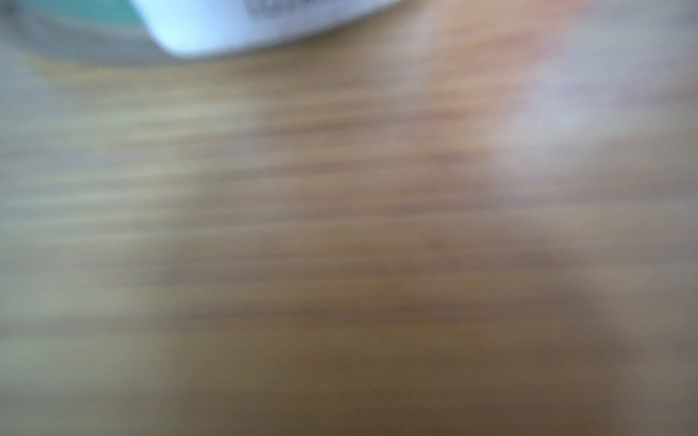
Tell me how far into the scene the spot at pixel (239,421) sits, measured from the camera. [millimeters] 43
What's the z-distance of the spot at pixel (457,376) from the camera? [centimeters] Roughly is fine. 4
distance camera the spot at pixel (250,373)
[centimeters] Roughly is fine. 5
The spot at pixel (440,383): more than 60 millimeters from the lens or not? no
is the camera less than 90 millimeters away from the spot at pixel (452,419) yes
